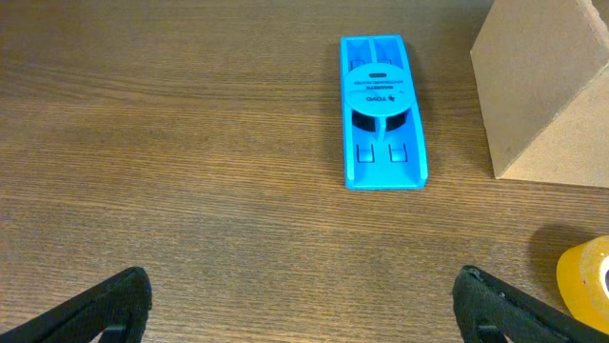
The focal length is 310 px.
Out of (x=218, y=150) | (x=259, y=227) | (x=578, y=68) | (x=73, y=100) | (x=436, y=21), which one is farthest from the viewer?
(x=436, y=21)

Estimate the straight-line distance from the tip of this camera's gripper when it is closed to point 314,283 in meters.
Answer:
0.096

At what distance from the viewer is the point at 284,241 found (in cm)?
20.0

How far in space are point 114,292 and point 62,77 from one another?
31.4cm

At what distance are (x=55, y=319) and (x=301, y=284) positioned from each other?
137 millimetres

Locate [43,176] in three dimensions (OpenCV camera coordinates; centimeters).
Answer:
(-20.5, 0.3, 23.8)

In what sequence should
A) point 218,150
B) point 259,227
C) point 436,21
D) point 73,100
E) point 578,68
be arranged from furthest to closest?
point 436,21
point 73,100
point 218,150
point 259,227
point 578,68

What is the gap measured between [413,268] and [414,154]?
7.3cm

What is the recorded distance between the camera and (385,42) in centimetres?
26.5

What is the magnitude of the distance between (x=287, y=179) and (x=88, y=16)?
0.323 m

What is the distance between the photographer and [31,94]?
288mm

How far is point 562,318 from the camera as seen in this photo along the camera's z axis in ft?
0.205

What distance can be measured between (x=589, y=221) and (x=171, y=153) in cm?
29.2

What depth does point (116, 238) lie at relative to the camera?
0.683ft

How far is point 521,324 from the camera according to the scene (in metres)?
0.067

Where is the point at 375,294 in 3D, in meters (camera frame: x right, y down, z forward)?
(0.041, 0.071, 0.180)

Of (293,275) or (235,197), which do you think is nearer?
(293,275)

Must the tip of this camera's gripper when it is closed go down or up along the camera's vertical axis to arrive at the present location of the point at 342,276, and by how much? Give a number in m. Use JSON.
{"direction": "down", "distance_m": 0.029}

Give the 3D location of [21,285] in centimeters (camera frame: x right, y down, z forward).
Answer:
(-18.2, 7.2, 19.6)

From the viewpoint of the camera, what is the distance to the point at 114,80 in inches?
11.41

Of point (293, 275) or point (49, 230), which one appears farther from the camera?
point (49, 230)

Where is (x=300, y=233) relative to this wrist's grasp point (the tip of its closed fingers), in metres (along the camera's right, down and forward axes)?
(-0.003, 0.006, 0.107)

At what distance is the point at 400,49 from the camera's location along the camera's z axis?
255 mm

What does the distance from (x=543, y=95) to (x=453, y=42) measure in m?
0.145

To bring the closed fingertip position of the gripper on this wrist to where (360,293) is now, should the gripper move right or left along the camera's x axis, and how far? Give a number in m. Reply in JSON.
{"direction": "right", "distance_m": 0.033}

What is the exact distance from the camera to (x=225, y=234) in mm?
205

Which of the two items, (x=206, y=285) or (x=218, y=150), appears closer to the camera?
(x=206, y=285)
